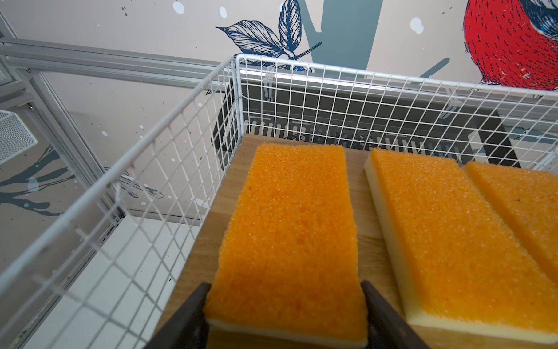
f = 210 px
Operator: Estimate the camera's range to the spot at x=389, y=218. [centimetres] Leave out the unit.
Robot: 13.0
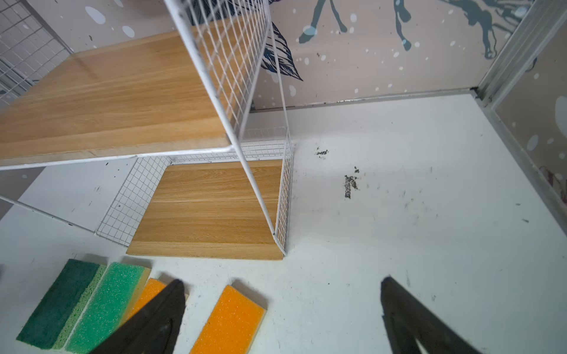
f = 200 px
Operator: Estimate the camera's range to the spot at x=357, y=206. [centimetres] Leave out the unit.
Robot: 35.3
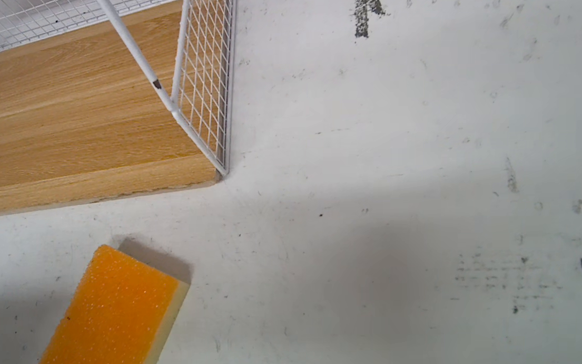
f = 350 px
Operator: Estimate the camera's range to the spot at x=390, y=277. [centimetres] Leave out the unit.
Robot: 21.3
